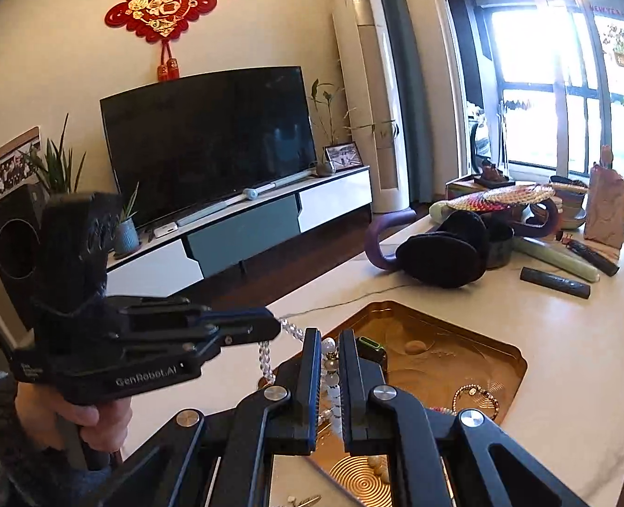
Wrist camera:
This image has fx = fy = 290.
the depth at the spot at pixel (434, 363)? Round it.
31 centimetres.
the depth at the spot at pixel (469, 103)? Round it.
201 centimetres.
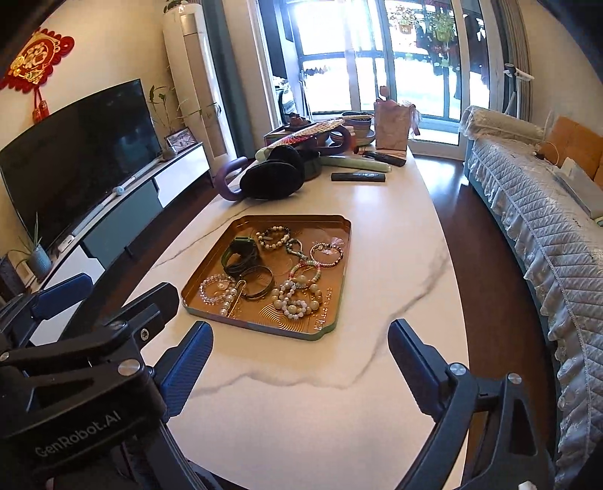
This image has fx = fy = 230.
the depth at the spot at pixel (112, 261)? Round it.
94 centimetres.
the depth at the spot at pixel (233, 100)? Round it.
171 centimetres.
